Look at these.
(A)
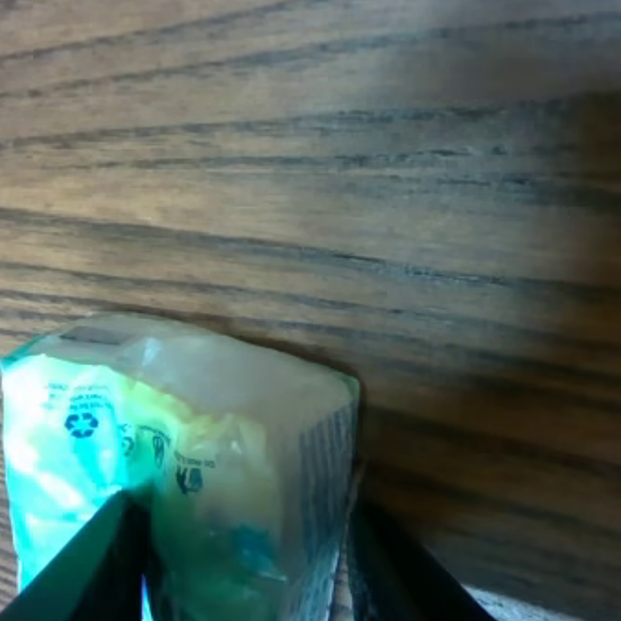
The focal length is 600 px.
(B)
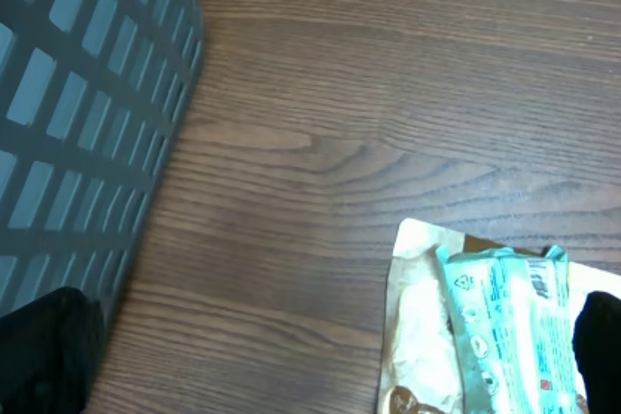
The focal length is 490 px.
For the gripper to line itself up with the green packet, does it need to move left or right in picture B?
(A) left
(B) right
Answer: (B) right
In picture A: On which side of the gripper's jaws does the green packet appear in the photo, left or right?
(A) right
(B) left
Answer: (B) left
